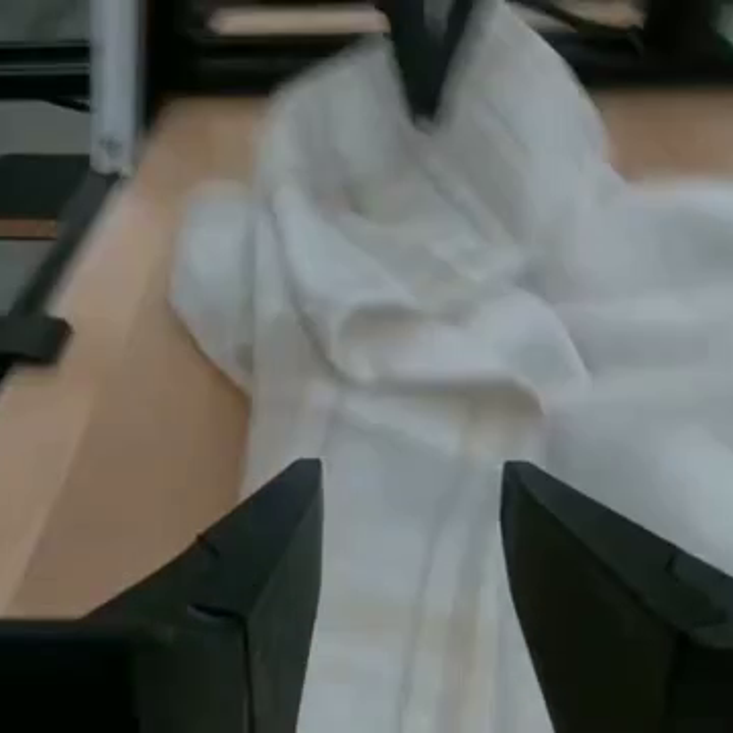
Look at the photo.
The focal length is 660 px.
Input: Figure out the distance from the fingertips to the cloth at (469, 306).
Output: 17.1 cm away.
